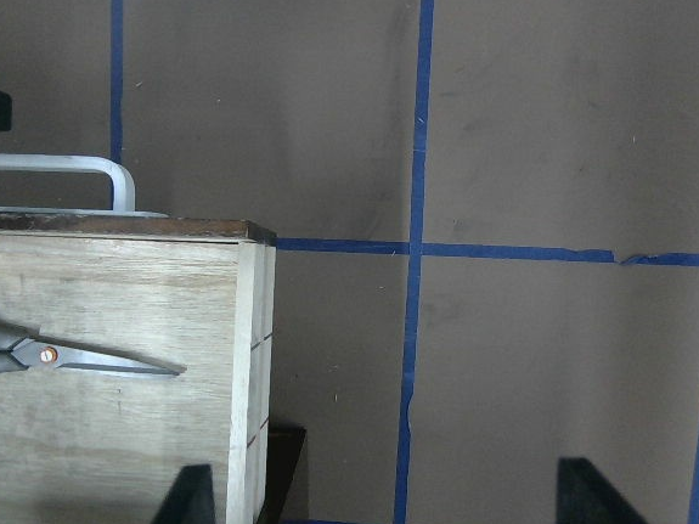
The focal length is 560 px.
Less than 20 cm between the lens and the point at (x=348, y=56)? Return a boolean.
False

Is the point at (x=350, y=353) less than 60 cm away from where the picture was taken? Return a boolean.
True

The point at (x=407, y=333) and the point at (x=409, y=421): distance in centimeters? A rough figure will do.
Looks like 7 cm.

Estimate how far from the lens the point at (x=60, y=44) is. (Unit: centimeters) A rough figure will do.
Roughly 44 cm.

Check whether the distance from the camera to the point at (x=409, y=421) exceeds 78 cm. Return a boolean.
False

Work out how far the point at (x=402, y=184) is from the camera's viewpoint. (Unit: centimeters) A rough figure will do.
44 cm.

In this picture, how far from the camera is the point at (x=407, y=333) in centimeters? A rough figure will do.
About 45 cm from the camera.

Camera distance of the point at (x=395, y=246) in centimeters? A rough figure will do.
I'd say 45 cm.

